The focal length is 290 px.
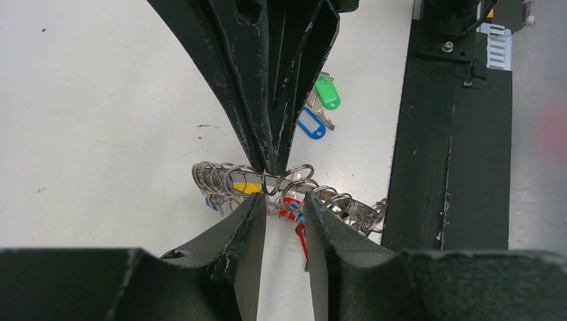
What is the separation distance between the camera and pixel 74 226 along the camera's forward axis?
355mm

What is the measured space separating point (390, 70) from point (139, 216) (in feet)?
1.200

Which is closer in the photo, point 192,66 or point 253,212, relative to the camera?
point 253,212

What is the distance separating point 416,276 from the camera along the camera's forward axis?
0.032 m

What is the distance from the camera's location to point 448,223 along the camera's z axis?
1.048 ft

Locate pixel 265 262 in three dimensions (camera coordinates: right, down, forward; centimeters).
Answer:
(-2.5, 11.2, 32.4)

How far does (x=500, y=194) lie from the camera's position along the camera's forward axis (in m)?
0.323

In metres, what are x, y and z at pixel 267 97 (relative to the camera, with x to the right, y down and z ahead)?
(-0.009, -0.028, 0.125)

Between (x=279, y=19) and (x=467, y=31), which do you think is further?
(x=467, y=31)

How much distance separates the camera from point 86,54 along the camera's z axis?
428 millimetres

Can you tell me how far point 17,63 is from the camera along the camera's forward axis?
43.7cm

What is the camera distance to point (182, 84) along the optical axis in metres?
0.397

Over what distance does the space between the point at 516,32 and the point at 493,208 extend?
0.813ft

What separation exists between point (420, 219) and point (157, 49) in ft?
1.372

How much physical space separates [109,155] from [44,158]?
0.095 m

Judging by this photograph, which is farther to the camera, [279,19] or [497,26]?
[497,26]

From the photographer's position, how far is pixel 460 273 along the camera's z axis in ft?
0.106

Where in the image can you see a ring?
(217, 177)
